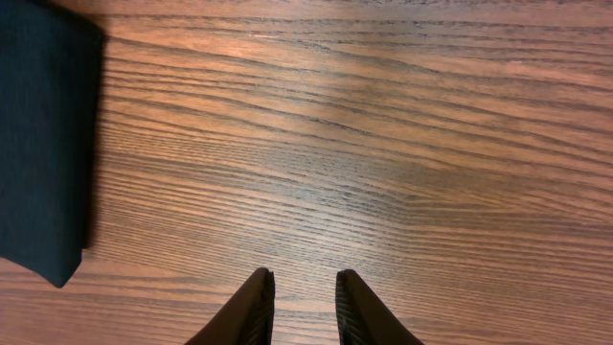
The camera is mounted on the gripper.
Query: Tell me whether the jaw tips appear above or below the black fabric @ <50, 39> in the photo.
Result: The jaw tips appear below the black fabric @ <50, 39> in the photo.
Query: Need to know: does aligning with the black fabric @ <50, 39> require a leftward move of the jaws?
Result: yes
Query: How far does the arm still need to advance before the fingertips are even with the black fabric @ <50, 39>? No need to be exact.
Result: 4 in in the pointing direction.
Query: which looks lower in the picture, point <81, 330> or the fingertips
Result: Point <81, 330> is lower in the picture.
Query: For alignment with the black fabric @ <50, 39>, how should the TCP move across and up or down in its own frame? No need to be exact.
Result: It's 5 in to the left and 3 in up.
